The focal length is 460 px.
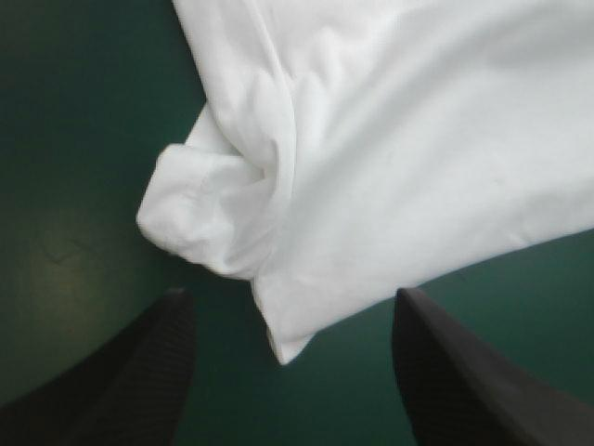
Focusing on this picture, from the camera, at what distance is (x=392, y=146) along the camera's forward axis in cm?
25.5

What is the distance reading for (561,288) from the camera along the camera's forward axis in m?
0.26

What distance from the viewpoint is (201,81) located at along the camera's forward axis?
248 millimetres

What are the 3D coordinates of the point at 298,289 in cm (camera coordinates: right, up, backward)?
(0.3, -5.0, -25.7)

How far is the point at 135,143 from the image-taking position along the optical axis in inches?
9.79

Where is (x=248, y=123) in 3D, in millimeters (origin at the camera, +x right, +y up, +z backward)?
(-25, 42, -250)

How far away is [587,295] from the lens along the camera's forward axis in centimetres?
26.5

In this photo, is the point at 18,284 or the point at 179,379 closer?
the point at 179,379

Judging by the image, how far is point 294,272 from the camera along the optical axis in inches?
10.08

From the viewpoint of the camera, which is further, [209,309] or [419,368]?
[209,309]

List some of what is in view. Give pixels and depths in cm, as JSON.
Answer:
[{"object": "T-shirt", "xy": [390, 139], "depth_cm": 25.5}]

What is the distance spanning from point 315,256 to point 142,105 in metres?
0.12

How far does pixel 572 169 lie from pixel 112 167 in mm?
254

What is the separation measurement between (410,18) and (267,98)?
0.290 ft

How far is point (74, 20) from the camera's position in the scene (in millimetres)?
242

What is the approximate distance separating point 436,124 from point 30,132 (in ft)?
0.72

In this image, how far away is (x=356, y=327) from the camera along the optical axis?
26.0 cm
